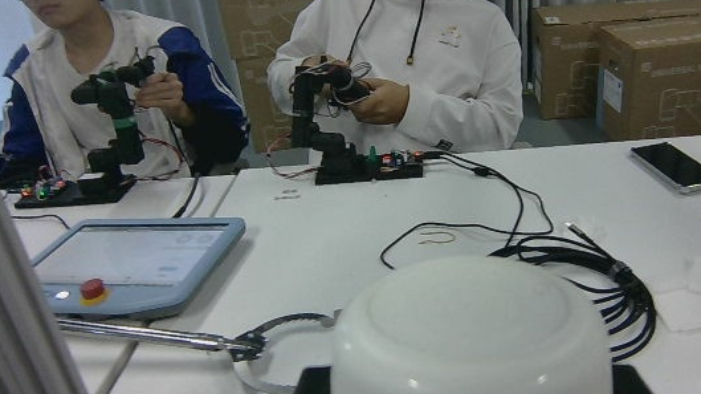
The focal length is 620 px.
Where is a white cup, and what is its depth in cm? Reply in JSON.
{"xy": [469, 377], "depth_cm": 10.6}
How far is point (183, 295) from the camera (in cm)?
79.9
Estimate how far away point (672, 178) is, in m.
0.994
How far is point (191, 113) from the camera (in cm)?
137.1
